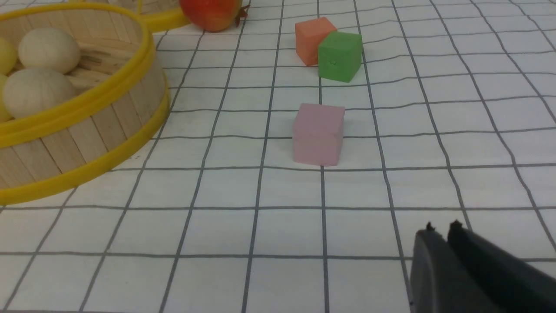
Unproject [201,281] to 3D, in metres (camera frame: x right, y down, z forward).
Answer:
(-0.056, 0.078, 0.264)

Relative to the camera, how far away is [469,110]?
370 millimetres

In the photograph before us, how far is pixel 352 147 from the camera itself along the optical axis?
34.6 centimetres

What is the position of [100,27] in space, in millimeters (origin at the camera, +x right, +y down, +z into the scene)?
(-202, -148, 430)

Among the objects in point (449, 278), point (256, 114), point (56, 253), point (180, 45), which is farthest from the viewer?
point (180, 45)

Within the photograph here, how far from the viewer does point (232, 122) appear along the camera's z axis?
38.2 cm

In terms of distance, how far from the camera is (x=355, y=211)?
29.7 cm

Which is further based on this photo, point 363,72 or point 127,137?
point 363,72

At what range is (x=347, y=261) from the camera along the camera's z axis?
0.27 m

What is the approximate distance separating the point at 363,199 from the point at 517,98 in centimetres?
19.9

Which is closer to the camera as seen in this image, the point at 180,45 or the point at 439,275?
the point at 439,275

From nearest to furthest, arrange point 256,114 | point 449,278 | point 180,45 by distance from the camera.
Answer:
point 449,278 → point 256,114 → point 180,45

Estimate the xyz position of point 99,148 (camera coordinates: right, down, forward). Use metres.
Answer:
(-0.154, -0.012, 0.326)

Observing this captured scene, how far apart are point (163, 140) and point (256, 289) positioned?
0.588 ft

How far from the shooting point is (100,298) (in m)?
0.26

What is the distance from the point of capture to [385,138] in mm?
353

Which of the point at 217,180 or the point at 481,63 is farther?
the point at 481,63

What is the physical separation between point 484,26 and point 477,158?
0.787 feet

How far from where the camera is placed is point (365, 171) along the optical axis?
32.5 centimetres

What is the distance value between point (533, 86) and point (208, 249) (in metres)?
0.34

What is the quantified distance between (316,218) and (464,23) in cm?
35.3

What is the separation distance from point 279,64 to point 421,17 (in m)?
0.21

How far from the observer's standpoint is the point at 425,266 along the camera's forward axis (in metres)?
0.09
